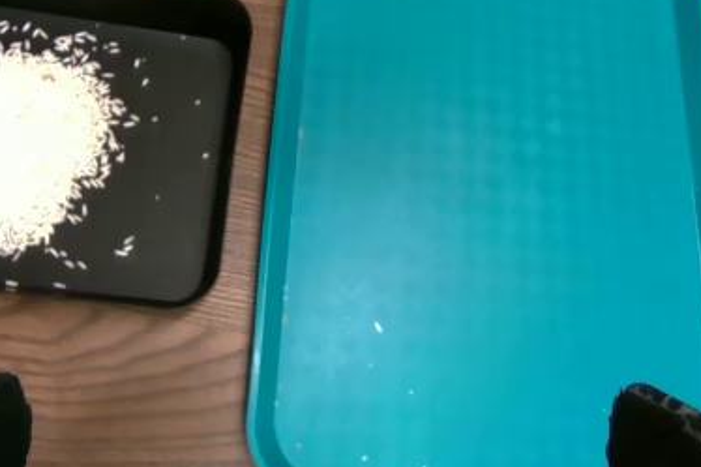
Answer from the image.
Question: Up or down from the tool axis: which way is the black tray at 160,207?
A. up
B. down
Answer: B. down

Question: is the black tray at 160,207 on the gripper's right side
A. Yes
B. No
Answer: B. No

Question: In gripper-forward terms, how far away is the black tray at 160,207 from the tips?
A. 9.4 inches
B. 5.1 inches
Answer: A. 9.4 inches

